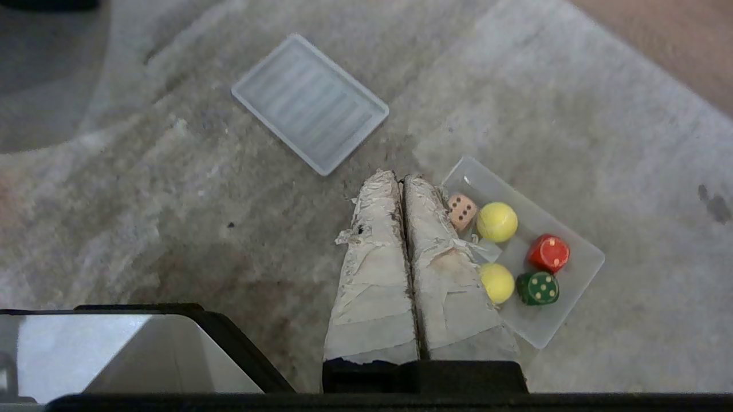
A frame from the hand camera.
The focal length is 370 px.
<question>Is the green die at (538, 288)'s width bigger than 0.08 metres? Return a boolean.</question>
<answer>False</answer>
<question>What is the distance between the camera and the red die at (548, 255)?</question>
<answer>The red die at (548, 255) sits about 0.570 metres away.</answer>
